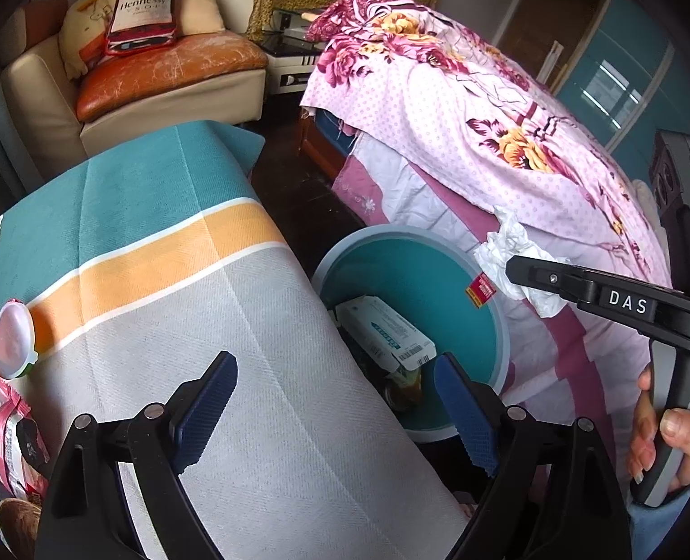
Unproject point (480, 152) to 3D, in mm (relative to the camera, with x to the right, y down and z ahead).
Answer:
(180, -168, 305)

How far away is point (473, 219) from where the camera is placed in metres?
0.39

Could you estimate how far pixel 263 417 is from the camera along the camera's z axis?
5.57 inches

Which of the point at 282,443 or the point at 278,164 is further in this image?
the point at 278,164

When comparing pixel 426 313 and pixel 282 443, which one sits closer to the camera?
pixel 282 443

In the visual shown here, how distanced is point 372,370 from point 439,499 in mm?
223

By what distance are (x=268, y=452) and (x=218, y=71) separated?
0.93m

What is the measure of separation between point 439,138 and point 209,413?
41.1 cm

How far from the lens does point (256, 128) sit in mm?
1060

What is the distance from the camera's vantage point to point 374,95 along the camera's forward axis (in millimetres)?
408

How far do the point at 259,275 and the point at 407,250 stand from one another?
213 millimetres

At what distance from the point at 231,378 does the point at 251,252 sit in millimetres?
108

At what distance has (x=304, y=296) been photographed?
186 mm

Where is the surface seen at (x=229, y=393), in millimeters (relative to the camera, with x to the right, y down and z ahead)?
(-47, 47, 100)

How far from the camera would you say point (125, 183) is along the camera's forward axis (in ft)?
0.63

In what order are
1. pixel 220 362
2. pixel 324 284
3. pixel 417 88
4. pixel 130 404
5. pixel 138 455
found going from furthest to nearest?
pixel 417 88, pixel 324 284, pixel 130 404, pixel 220 362, pixel 138 455

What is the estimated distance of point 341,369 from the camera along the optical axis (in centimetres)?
16.7

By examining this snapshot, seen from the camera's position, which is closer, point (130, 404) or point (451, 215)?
point (130, 404)

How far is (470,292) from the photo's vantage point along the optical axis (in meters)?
0.33

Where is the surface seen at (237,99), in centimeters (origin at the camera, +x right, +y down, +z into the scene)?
(-35.3, -61.1, 73.8)

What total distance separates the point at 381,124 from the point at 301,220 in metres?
0.54

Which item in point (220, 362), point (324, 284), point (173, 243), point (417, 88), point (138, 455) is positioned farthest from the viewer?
point (417, 88)

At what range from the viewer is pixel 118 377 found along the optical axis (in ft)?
0.40
